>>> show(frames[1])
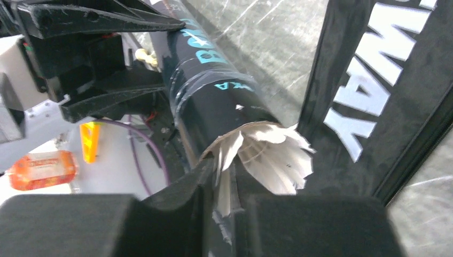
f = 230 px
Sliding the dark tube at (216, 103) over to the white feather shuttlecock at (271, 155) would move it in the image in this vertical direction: down.
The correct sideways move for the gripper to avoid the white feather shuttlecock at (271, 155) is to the left.
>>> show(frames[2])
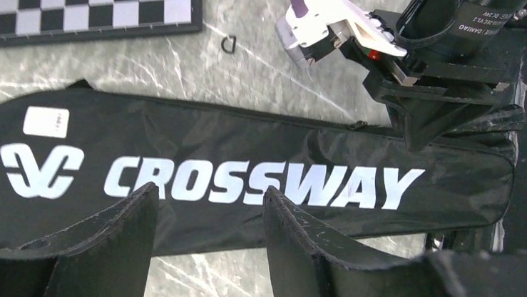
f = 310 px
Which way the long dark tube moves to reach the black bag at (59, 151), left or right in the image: left.
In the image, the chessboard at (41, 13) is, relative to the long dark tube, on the left.
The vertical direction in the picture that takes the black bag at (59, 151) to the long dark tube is up.
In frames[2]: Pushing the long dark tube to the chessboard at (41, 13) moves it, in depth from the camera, farther
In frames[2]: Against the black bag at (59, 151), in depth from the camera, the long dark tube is closer.
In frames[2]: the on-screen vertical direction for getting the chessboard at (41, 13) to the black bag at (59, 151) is down
